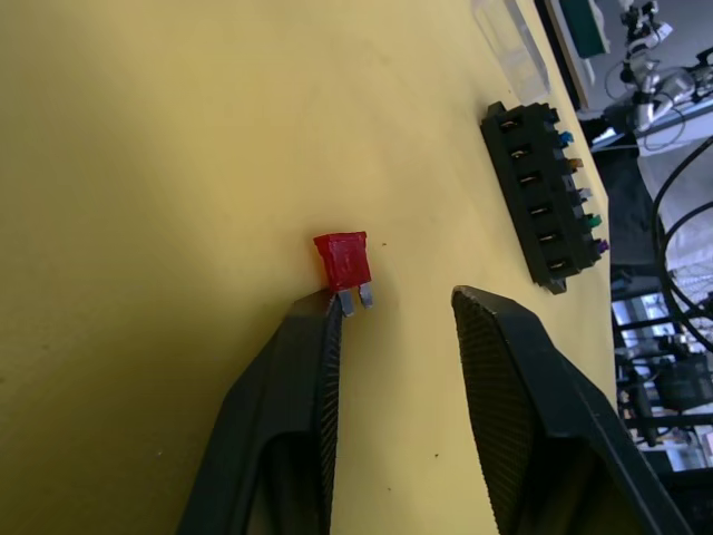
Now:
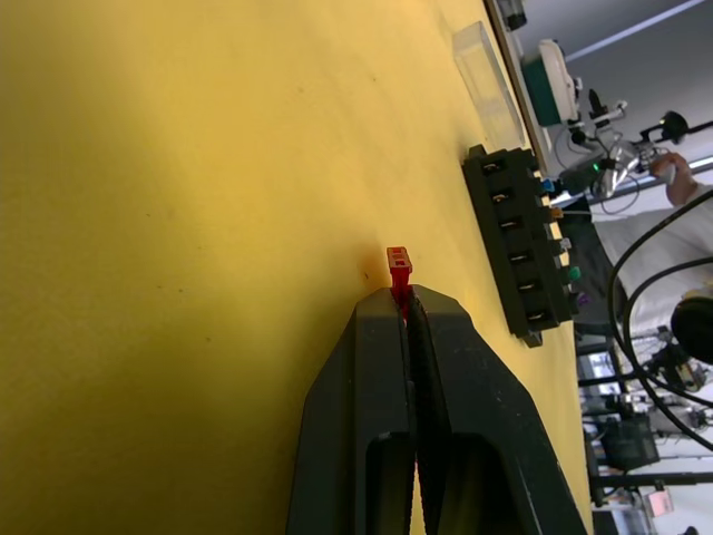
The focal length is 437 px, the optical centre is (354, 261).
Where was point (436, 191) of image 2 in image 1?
[451, 155]
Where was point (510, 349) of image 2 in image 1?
[535, 298]
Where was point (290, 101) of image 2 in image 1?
[307, 101]
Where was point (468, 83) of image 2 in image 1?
[488, 35]
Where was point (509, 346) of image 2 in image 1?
[533, 295]
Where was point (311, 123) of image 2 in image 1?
[326, 116]
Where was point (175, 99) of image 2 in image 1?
[214, 121]
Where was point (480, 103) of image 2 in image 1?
[502, 54]
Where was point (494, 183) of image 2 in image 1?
[512, 140]
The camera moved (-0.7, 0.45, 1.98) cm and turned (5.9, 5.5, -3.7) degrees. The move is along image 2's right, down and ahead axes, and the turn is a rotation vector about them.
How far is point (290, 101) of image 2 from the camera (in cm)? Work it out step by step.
In image 1: (307, 101)
Lens distortion: small
Without the rotation = (307, 101) rotated by (-5.9, -5.5, 3.7) degrees = (275, 145)
Parallax in y = 145 − 101 = 44 px
Pixels from centre = 145 − 261 = -116 px
Depth = (focal length × move down − pixels from centre × move ahead) ÷ parallax = (437 × 0.45 − (-116) × 1.98) ÷ 44 = (196.65 − (-229.68)) ÷ 44 = 426.33 ÷ 44 = 9.7 cm
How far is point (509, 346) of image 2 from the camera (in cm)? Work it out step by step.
In image 1: (533, 295)
Lens distortion: small
Without the rotation = (533, 295) rotated by (-5.9, -5.5, 3.7) degrees = (484, 349)
Parallax in x = 484 − 509 = -25 px
Pixels from centre = 484 − 354 = 130 px
Depth = (focal length × move right − pixels from centre × move ahead) ÷ parallax = (437 × (-0.7) − 130 × 1.98) ÷ (-25) = (-305.9 − 257.4) ÷ (-25) = -563.3 ÷ (-25) = 22.5 cm
